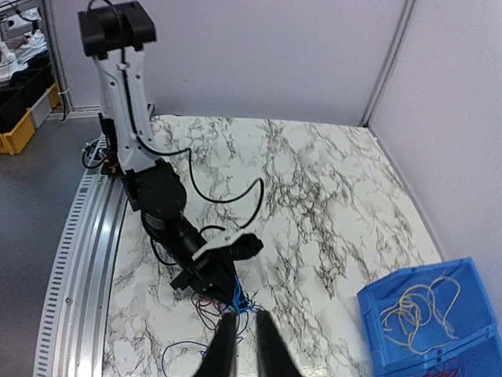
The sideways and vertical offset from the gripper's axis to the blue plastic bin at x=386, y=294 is 9.9 inches right and 10.3 inches down.
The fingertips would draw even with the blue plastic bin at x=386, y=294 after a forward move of 8.8 inches.
